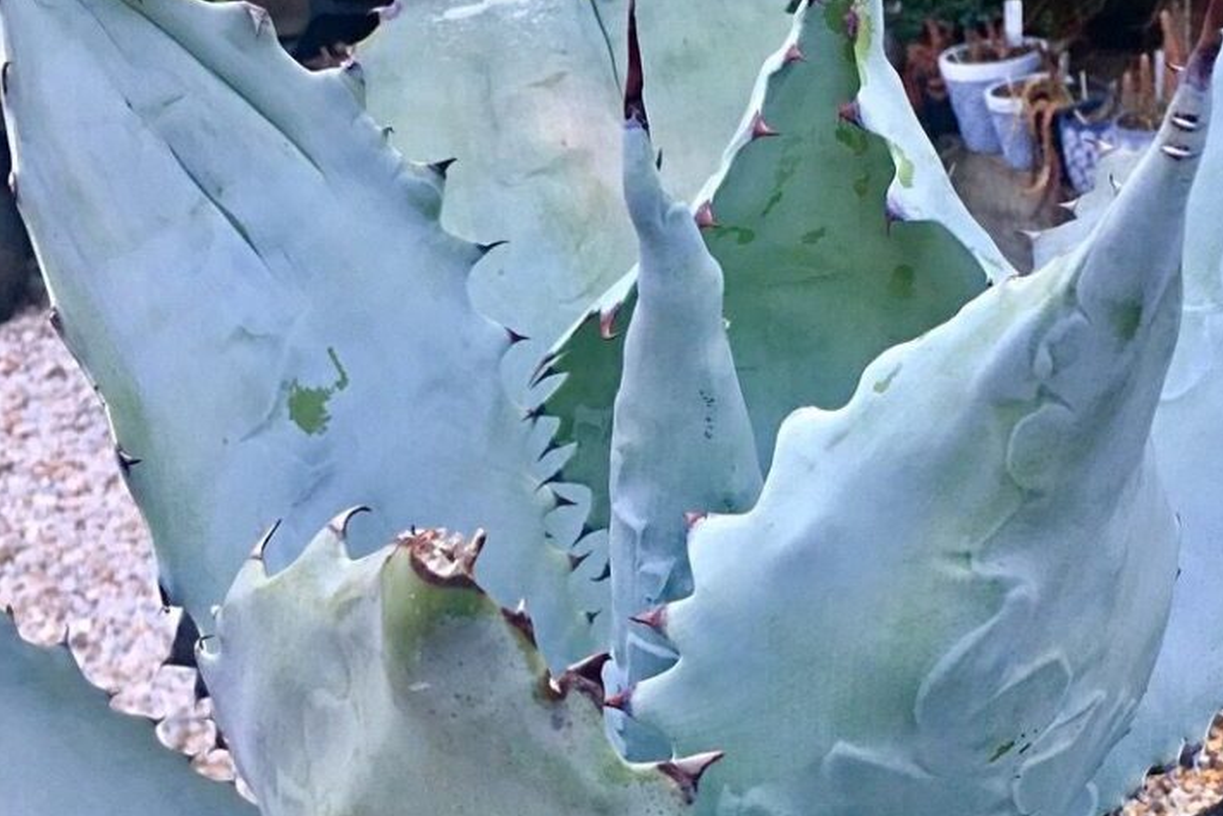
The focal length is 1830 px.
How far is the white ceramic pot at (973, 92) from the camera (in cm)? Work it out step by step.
Edge pixels: (970, 50), (971, 152)
Physical size ≈ 18.3 cm
Size in pixels = sqrt((971 - 970)^2 + (152 - 50)^2) = 102 px
Depth = focal length * physical size / size in pixels = 1830 * 18.3 / 102 = 328.3 cm
